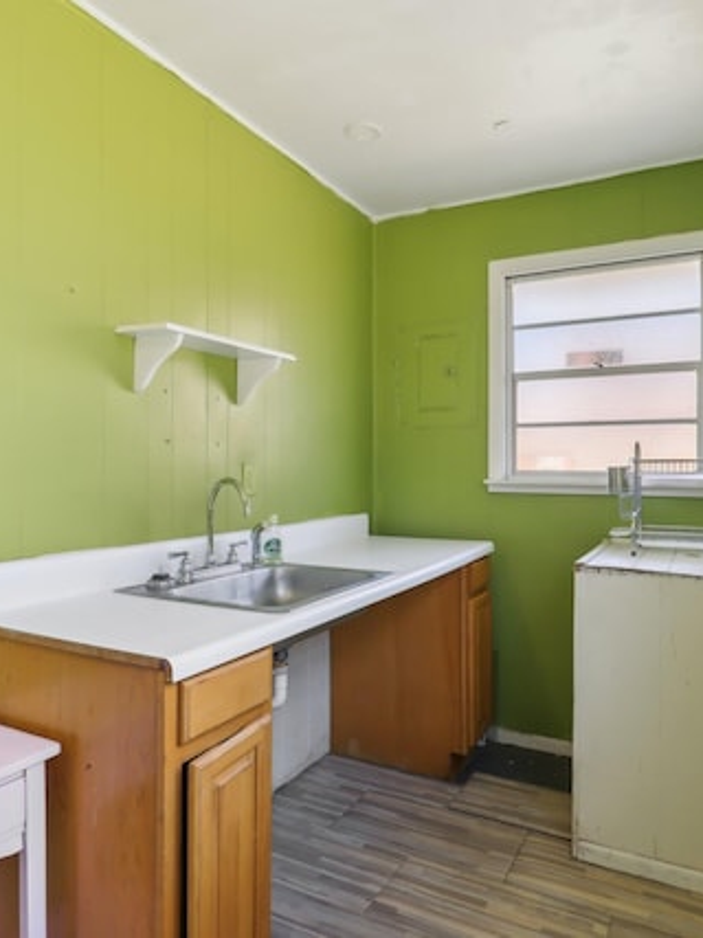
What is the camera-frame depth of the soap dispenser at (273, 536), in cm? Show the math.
Opposite edges: (271, 514), (272, 564)
Physical size across the line of sight ≈ 17.7 cm
Apparent size = √((272 - 271)² + (564 - 514)²) = 50 px
Focal length ≈ 640 px
Distance from the camera = focal length · physical size / apparent size = 640 · 17.7 / 50 = 226.6 cm
